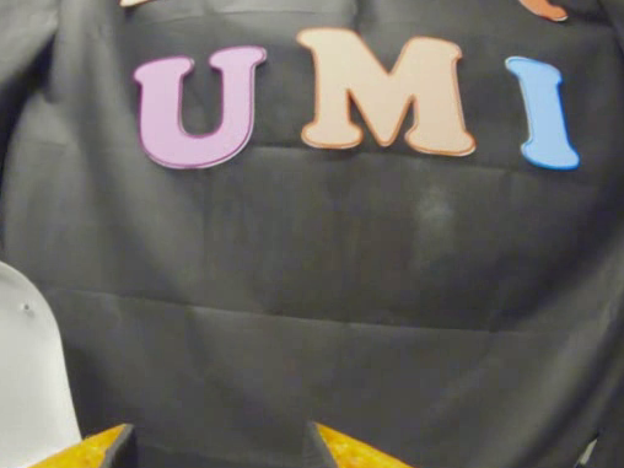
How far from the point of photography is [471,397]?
27.21 inches

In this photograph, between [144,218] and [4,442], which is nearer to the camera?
[4,442]

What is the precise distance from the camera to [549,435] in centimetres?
63.0

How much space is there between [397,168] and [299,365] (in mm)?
456

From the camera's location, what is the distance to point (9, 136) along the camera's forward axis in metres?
0.72

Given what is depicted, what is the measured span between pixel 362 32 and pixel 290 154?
1.109ft

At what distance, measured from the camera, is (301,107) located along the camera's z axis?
2.393ft

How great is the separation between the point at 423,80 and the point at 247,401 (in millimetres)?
795

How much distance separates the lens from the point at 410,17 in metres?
0.71

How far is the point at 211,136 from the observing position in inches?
29.30

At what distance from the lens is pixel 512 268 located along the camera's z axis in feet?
2.30

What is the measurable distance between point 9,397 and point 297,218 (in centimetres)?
61.0

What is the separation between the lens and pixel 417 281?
0.72 m

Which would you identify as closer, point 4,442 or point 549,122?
point 4,442

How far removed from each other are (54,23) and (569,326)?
56.06 inches

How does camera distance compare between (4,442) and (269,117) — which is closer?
(4,442)

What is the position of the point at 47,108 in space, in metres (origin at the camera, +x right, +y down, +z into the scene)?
(-0.597, -0.365, 0.758)

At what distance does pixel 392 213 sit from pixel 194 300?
0.42 meters

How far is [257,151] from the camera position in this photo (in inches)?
29.13

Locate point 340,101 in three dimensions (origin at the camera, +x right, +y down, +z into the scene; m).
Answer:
(0.063, -0.285, 0.720)

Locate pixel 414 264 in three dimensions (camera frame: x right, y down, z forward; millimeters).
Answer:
(189, 60, 719)
